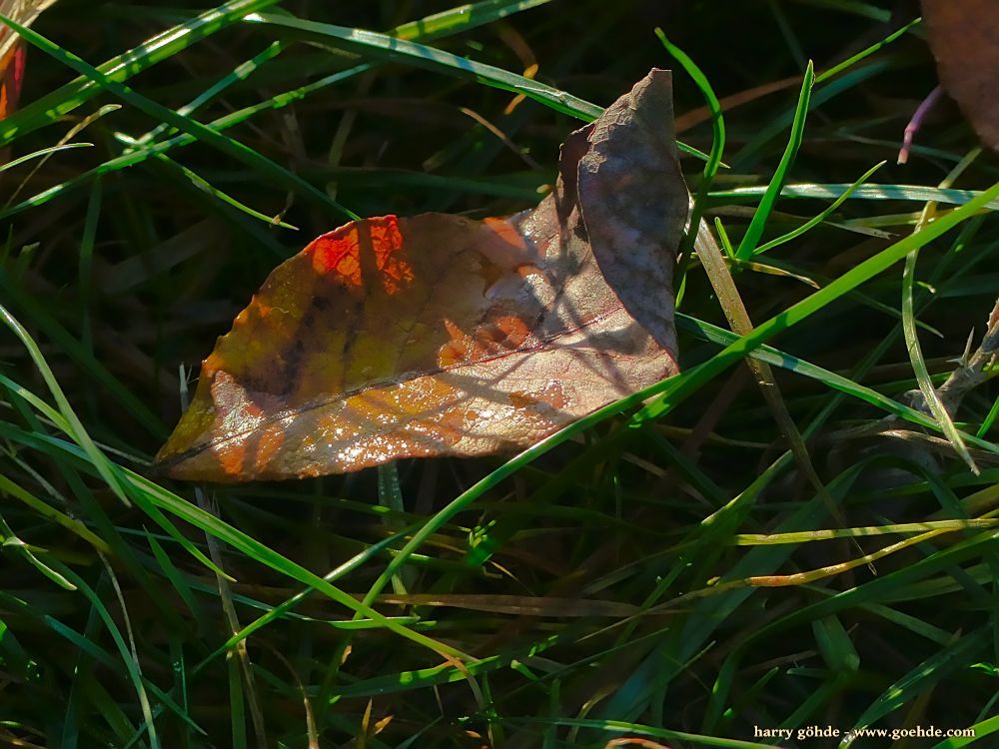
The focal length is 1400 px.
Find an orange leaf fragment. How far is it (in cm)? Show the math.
Pixel: (453, 322)
Endpoints: (157, 461), (684, 210)
Apparent size = sqrt((684 - 157)^2 + (461 - 210)^2) = 584 px
True size: about 6.1 cm
Distance from the camera = focal length * true size / apparent size = 1400 * 6.1 / 584 = 14.6 cm
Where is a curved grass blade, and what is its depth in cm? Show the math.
Pixel: (442, 65)
Endpoints: (254, 13), (705, 157)
Apparent size = sqrt((705 - 254)^2 + (157 - 13)^2) = 473 px
True size: about 5.3 cm
Distance from the camera = focal length * true size / apparent size = 1400 * 5.3 / 473 = 15.7 cm
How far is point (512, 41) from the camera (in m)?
0.167
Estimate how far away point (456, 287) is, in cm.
15.0
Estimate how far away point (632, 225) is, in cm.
14.3
